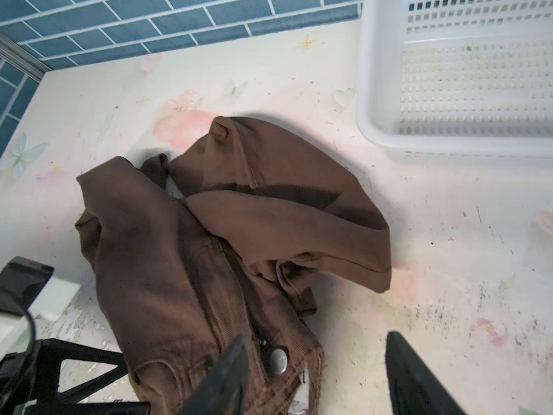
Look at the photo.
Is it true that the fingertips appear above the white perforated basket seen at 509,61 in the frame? No
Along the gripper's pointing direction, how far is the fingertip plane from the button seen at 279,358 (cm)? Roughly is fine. 7 centimeters
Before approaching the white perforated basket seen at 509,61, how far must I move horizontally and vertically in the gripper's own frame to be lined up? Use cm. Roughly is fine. Right 27 centimeters / up 9 centimeters
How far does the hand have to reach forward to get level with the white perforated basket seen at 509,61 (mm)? 320 millimeters
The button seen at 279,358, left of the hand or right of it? Left
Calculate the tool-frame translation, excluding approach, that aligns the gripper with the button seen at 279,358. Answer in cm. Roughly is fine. Left 3 centimeters / down 12 centimeters
